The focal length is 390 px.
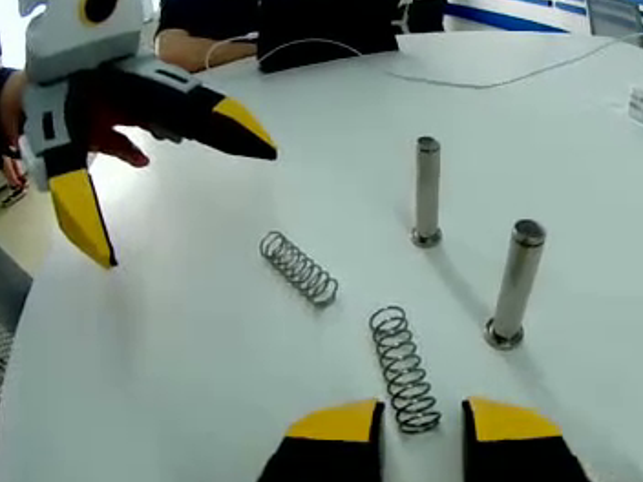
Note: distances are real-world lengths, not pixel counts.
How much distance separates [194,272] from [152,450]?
0.333 ft

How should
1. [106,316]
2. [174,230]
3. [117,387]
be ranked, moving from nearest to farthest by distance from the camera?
[117,387] → [106,316] → [174,230]

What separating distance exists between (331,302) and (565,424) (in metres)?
0.11

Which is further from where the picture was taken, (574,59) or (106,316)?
(574,59)

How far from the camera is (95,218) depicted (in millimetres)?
150

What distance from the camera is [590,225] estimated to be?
18.6cm

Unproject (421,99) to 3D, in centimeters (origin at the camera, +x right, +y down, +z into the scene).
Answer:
(9.8, -14.6, 36.7)

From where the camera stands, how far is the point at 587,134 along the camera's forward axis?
276 millimetres

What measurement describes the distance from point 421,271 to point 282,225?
89mm

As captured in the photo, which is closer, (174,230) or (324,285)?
(324,285)

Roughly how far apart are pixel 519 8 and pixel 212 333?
327.7 centimetres

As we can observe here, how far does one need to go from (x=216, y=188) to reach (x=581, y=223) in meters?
0.25

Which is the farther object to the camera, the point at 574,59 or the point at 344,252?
the point at 574,59

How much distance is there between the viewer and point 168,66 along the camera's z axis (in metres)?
0.23

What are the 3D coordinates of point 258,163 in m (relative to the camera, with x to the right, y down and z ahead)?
(-0.051, -0.060, 0.299)

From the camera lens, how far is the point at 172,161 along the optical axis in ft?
1.08

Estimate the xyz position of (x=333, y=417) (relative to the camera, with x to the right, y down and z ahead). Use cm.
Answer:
(0.1, 4.5, 9.2)

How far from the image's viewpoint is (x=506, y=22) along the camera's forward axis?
8.456 feet

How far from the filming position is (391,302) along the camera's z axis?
0.562 feet

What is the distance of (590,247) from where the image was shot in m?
0.17

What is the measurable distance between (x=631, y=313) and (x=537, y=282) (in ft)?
0.17

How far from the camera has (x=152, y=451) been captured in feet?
0.42

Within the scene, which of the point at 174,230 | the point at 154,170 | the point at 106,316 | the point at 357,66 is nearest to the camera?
the point at 106,316
